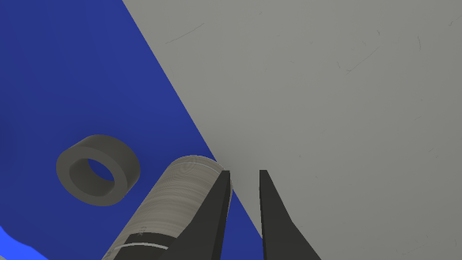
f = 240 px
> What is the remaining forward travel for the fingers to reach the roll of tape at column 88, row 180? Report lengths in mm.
The remaining forward travel before the fingers are even with the roll of tape at column 88, row 180 is 36 mm.
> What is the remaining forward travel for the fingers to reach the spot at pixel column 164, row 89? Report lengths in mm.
The remaining forward travel before the fingers are even with the spot at pixel column 164, row 89 is 29 mm.
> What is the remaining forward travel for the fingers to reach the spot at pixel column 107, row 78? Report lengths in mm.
The remaining forward travel before the fingers are even with the spot at pixel column 107, row 78 is 31 mm.
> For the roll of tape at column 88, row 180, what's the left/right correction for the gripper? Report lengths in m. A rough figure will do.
To line the gripper up with the roll of tape at column 88, row 180, it needs to move 0.12 m to the left.
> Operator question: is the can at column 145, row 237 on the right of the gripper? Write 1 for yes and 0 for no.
0
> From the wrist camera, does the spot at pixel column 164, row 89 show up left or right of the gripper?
Horizontally, the spot at pixel column 164, row 89 is offset from the gripper to the left.
